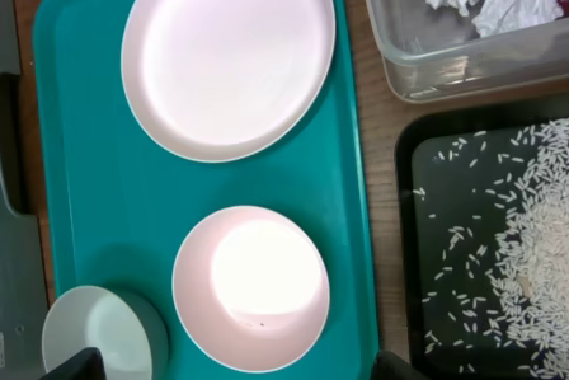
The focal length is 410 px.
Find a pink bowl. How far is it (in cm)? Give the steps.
Position in the image: (252, 280)
Edges: (250, 206), (250, 371)
Size in the image = 371 − 206 = 165 px
Actual size ≈ 12.3 cm
Distance from the camera = focal length × actual size / size in the image = 410 × 12.3 / 165 = 30.6 cm
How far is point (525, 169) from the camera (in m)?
0.267
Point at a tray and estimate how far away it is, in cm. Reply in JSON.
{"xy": [132, 195], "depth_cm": 38.8}
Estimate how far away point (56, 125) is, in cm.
41.9
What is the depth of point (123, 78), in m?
0.362
